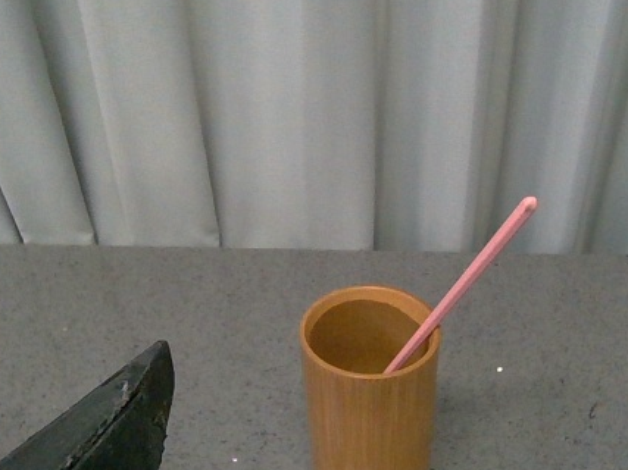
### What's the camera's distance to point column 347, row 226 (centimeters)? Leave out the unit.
63.8

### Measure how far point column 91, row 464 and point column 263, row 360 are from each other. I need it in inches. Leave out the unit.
17.2

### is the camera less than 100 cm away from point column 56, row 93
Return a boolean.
true

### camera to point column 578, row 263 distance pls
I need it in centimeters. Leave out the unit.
61.4

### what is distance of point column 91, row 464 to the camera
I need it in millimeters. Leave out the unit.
76

